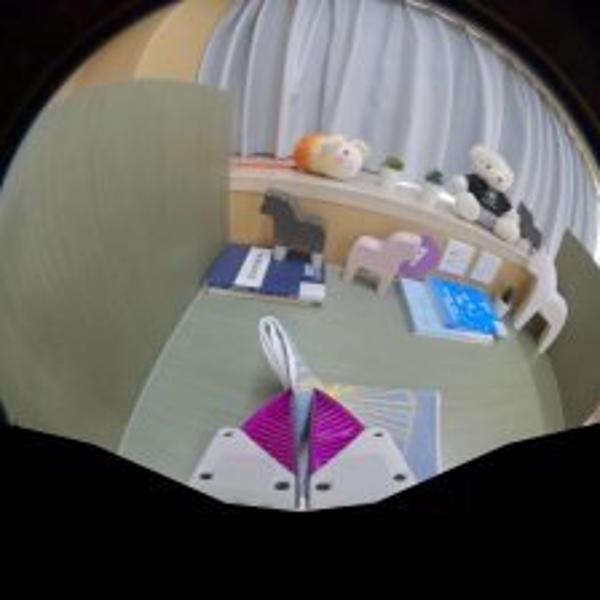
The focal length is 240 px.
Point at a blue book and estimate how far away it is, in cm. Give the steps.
Location: (245, 269)
Endpoints: (216, 267), (323, 279)
Size in the image = √((323 − 216)² + (279 − 267)²) = 108 px
Physical size ≈ 22.2 cm
Depth = focal length × physical size ÷ size in the image = 240 × 22.2 ÷ 108 = 49.3 cm
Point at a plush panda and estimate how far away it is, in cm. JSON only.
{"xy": [483, 199], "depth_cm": 43.9}
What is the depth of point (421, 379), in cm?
34.7
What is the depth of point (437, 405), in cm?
28.1
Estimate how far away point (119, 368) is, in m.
0.219
